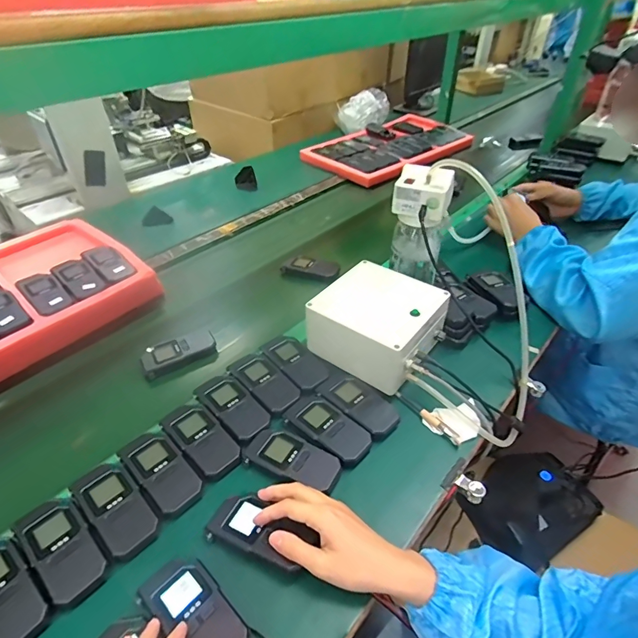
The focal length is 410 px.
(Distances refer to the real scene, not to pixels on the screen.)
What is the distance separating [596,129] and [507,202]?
2.168 feet

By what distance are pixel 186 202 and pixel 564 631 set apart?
1131 millimetres

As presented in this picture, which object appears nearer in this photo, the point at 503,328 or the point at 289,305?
the point at 503,328

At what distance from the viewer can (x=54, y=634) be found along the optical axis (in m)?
0.384

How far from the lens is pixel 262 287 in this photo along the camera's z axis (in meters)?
0.954

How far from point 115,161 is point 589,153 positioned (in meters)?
1.316

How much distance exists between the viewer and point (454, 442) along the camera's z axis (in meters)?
0.533

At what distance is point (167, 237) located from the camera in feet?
3.273

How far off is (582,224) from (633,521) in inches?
44.64

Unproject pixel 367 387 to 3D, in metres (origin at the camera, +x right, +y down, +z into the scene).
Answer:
(0.070, 0.098, 0.584)

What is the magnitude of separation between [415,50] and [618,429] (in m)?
1.363

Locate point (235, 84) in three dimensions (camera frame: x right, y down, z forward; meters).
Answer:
(-0.262, -0.737, 1.289)

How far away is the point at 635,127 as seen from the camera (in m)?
1.059

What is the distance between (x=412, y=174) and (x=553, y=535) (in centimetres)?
72.1

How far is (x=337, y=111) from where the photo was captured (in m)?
1.436

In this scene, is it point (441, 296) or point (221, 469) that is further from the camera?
point (441, 296)

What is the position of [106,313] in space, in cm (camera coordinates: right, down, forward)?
(-37.2, -1.0, 71.7)

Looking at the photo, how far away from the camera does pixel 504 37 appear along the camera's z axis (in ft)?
7.260

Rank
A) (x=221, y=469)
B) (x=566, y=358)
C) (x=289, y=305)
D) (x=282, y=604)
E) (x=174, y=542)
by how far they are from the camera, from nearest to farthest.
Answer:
1. (x=282, y=604)
2. (x=174, y=542)
3. (x=221, y=469)
4. (x=566, y=358)
5. (x=289, y=305)

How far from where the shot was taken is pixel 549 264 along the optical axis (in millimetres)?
738

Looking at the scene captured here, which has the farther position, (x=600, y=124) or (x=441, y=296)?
(x=600, y=124)

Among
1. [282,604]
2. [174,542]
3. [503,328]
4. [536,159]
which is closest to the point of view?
[282,604]

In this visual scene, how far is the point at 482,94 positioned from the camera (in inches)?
77.41
